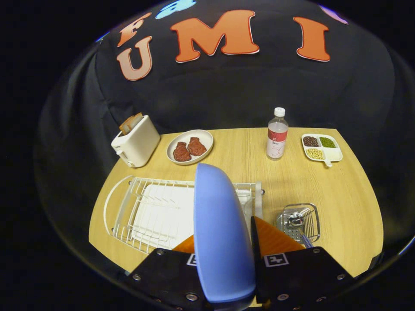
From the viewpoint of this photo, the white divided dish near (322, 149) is 36.5 cm away.
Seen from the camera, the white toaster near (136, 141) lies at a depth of 51.2 cm.
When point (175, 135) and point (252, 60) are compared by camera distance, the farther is point (175, 135).
